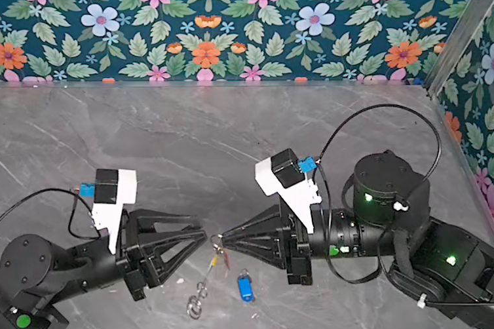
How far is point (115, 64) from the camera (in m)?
1.22
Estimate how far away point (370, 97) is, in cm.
120.8
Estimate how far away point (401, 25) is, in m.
1.14
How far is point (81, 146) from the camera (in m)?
1.11
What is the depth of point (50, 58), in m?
1.21
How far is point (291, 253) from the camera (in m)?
0.57
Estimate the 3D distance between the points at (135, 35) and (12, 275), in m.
0.77
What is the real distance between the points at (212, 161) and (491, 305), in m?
0.68
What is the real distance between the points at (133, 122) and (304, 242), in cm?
70.1
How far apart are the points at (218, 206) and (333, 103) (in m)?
0.43
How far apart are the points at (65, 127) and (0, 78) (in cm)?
26.1
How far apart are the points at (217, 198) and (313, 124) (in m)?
0.32
